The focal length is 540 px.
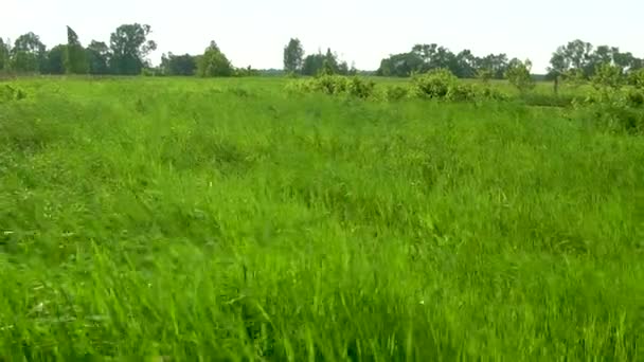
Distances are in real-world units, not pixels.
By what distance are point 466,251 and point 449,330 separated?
1.78 meters

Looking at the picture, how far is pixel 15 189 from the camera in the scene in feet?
18.9

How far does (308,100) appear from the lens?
17.3 metres

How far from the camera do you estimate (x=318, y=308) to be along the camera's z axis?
2.53 metres

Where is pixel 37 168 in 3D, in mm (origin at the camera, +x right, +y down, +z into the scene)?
(-3641, -156, 6930)

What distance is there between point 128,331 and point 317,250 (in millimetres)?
1399

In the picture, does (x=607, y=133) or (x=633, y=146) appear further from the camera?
(x=607, y=133)

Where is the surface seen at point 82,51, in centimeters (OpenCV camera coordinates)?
(-3136, -1696, 7075)

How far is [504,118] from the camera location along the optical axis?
1148 centimetres

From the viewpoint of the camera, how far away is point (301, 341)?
7.65 ft

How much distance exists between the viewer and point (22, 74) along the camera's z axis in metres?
58.8

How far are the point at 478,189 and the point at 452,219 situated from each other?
113cm

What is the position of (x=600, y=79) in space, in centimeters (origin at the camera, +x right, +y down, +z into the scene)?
(894, -325, 1741)

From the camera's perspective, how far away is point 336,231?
13.8 feet

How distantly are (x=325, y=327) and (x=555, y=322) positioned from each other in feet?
4.37

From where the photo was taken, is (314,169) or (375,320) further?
(314,169)

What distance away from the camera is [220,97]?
1811cm

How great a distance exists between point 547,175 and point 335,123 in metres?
5.42

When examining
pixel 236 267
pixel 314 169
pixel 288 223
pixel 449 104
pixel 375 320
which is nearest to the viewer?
pixel 375 320

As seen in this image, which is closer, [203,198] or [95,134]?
[203,198]

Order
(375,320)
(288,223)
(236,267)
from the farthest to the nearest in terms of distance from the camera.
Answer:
(288,223) > (236,267) > (375,320)

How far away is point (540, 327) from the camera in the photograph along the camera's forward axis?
2863 mm

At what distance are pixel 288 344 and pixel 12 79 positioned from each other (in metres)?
48.6
